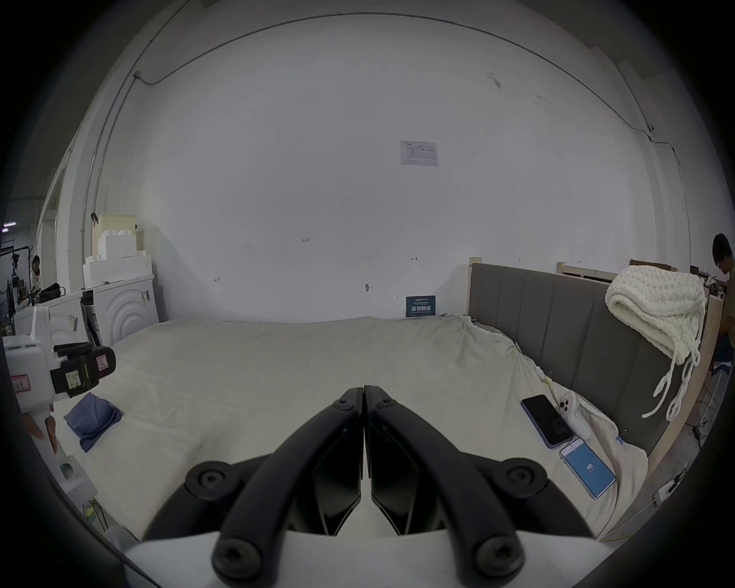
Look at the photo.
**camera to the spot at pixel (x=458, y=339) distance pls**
81.2 cm

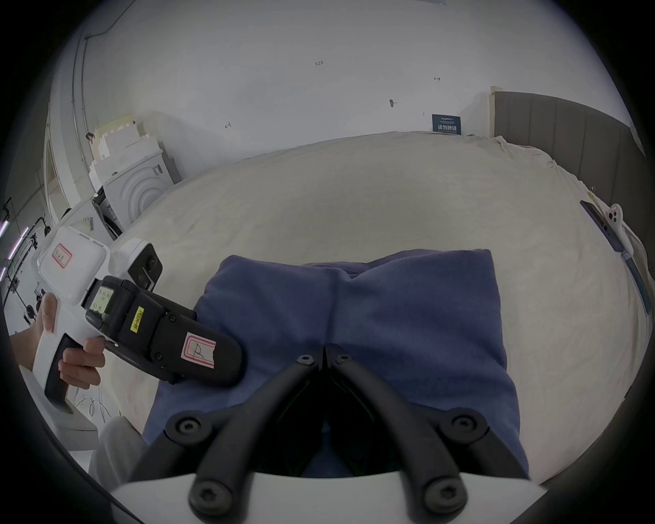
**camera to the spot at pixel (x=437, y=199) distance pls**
23.8 cm

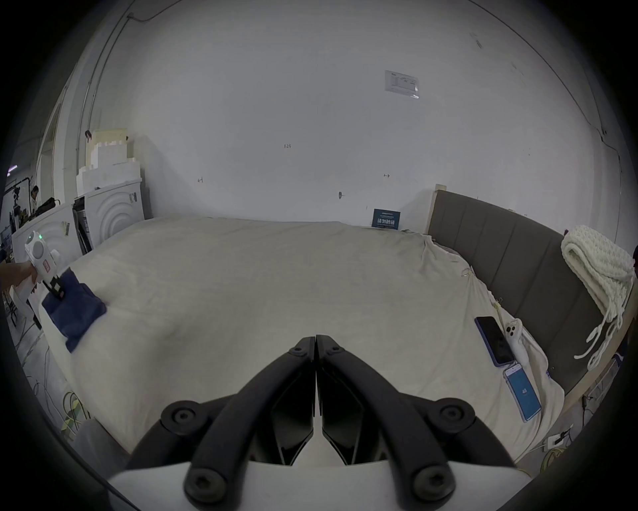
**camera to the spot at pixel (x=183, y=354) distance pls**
27.3 cm

